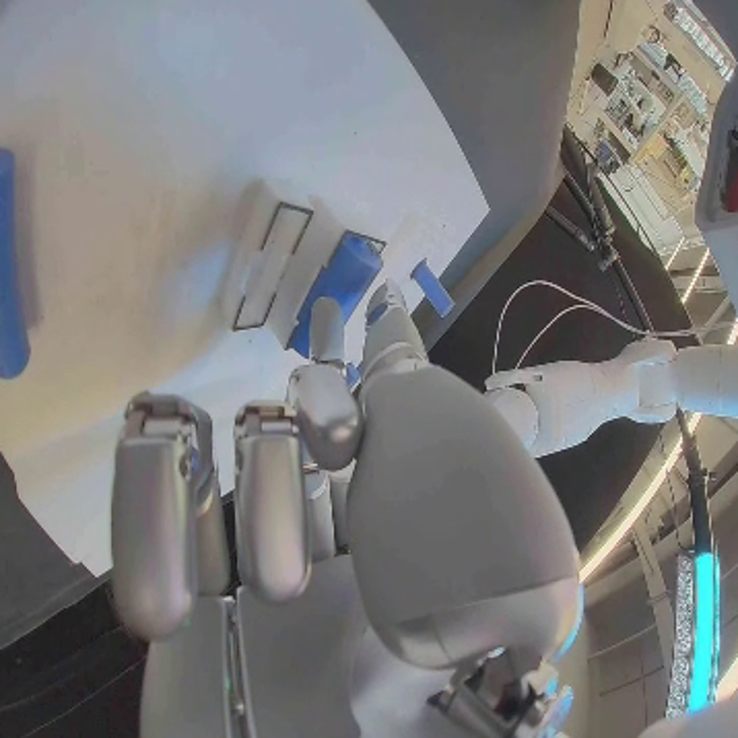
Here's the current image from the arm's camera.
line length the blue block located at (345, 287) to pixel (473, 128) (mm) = 134
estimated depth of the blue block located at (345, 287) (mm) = 135
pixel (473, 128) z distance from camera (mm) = 160
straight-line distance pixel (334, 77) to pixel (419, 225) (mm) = 137
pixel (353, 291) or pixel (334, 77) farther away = pixel (353, 291)
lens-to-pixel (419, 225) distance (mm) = 207
